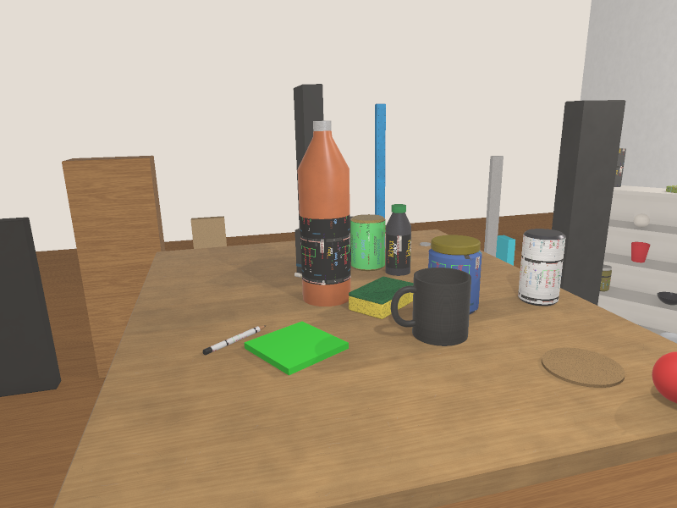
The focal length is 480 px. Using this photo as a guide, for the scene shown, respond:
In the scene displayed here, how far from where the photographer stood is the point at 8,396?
88.04 inches

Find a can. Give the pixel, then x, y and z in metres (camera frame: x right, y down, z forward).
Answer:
[367,242], at (0.061, -0.024, 0.999)

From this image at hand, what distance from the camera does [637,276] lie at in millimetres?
2374

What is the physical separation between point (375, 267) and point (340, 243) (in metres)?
0.224

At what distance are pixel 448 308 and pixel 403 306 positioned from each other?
0.160m

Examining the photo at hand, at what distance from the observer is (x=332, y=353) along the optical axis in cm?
65.9

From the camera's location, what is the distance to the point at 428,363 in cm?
63.3

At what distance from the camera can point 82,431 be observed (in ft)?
6.474

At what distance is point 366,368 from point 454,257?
241 mm

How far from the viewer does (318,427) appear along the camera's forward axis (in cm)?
50.6

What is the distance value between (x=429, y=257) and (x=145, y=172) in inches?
69.90

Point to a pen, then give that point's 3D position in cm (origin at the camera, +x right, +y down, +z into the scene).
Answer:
(232, 339), at (-15.5, 12.5, 69.7)

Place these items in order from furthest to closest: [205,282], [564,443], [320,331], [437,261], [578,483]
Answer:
[578,483]
[205,282]
[437,261]
[320,331]
[564,443]

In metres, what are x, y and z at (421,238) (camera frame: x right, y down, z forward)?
(0.224, -0.042, 1.288)

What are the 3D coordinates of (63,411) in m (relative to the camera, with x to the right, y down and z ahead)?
(-1.214, 0.694, 2.116)

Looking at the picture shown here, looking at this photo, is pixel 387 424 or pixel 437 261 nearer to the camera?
pixel 387 424

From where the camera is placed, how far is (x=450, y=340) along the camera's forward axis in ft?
2.227

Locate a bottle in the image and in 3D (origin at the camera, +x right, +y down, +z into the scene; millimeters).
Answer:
(324, 220), at (-23, -55, 791)

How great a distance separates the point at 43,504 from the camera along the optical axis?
159.9 centimetres

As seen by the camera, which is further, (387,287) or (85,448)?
(387,287)
